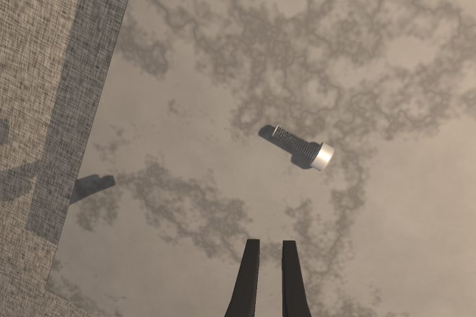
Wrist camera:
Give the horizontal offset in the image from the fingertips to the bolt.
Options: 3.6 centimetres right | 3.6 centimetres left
3.6 centimetres right
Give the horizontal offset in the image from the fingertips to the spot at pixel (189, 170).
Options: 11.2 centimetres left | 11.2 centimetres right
11.2 centimetres left
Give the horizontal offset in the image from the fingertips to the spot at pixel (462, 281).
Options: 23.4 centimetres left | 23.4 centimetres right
23.4 centimetres right
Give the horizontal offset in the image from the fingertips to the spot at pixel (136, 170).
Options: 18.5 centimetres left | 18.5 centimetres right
18.5 centimetres left
